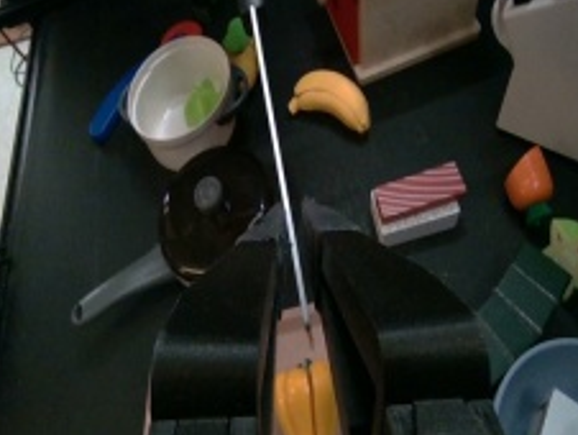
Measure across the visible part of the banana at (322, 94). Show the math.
Actual span ≈ 8.2 cm
Edges: (294, 86), (370, 110)
Apparent span = √((370 - 294)² + (110 - 86)²) = 80 px
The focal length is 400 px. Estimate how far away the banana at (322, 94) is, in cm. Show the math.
Depth = focal length × actual span / apparent span = 400 × 8.2 / 80 = 41.0 cm
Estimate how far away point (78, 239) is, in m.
0.42
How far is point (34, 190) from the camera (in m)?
0.47
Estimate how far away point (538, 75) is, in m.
0.33
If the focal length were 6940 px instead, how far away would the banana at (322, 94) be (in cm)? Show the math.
Depth = focal length × actual span / apparent span = 6940 × 8.2 / 80 = 711.3 cm
